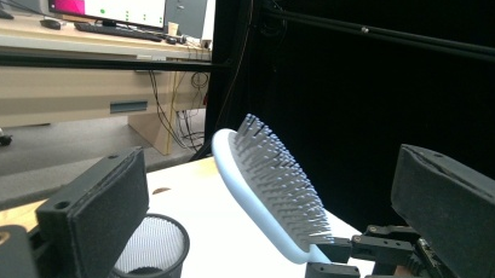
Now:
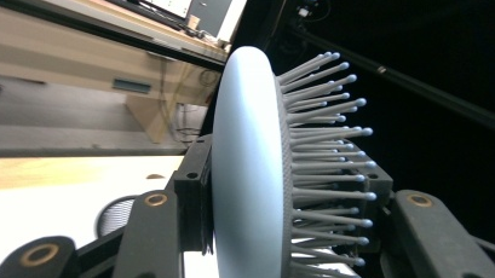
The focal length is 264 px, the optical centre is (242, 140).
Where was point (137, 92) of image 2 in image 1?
[135, 111]
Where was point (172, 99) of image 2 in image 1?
[170, 109]
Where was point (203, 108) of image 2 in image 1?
[203, 110]
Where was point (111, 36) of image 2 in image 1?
[95, 65]
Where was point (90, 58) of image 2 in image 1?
[82, 90]
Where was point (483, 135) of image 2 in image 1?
[482, 70]
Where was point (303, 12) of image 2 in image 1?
out of view
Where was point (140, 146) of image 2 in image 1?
[152, 161]
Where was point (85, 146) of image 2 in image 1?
hidden
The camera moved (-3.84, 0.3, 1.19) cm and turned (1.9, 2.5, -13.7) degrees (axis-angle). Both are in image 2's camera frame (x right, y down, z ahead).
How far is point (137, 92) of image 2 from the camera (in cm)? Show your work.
Match in image 1: (135, 111)
Lens distortion: small
With the camera's turn undone = (135, 111) rotated by (-1.9, -2.5, 13.7) degrees = (131, 93)
Disparity in x = 131 - 137 = -6 px, too small to triangulate
Depth ≈ 151.5 cm
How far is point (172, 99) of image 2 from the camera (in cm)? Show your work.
Match in image 1: (170, 109)
Lens distortion: small
With the camera's turn undone = (170, 109) rotated by (-1.9, -2.5, 13.7) degrees = (166, 100)
Disparity in x = 166 - 172 = -6 px, too small to triangulate
Depth ≈ 167.4 cm
